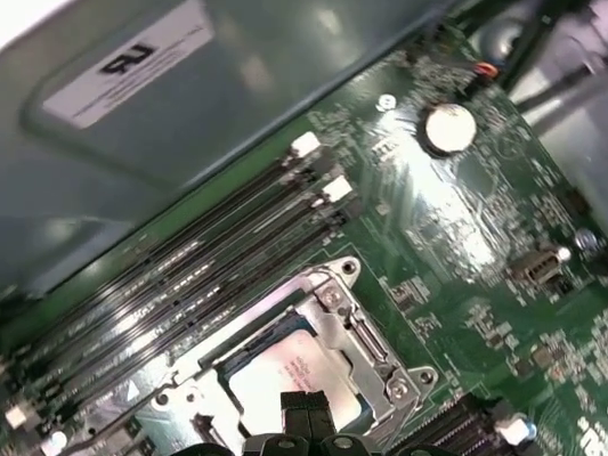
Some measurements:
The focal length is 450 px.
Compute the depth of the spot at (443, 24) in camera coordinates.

roughly 19.1 centimeters

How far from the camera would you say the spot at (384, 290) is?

roughly 18.9 centimeters

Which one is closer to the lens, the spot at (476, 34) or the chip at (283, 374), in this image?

the chip at (283, 374)

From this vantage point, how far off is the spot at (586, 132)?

roughly 21.0 centimeters

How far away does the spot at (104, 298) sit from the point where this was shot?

roughly 18.0 centimeters

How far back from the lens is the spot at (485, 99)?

roughly 19.3 centimeters

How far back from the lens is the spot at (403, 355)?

roughly 18.9 centimeters

